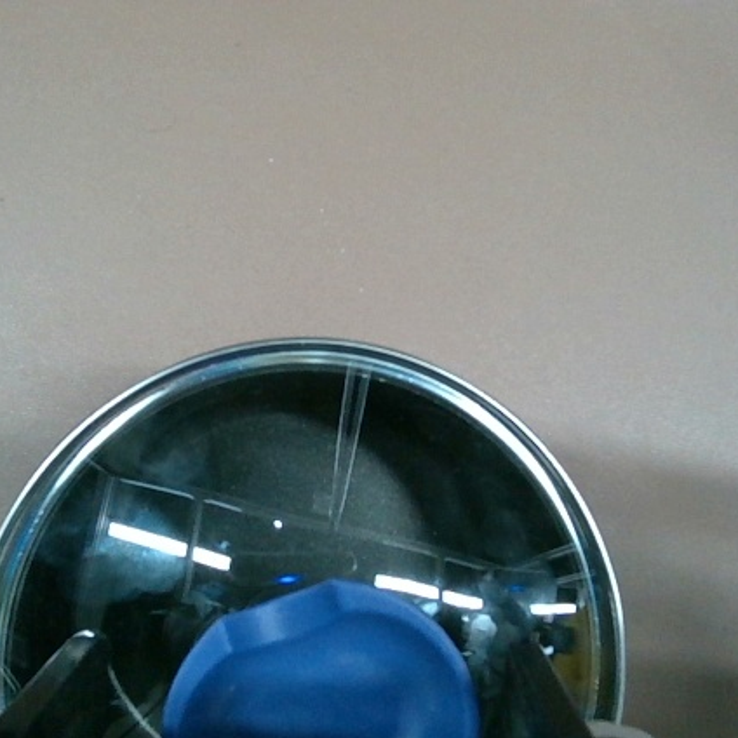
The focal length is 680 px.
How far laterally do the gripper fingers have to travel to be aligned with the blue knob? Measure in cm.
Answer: 0.5 centimeters to the right
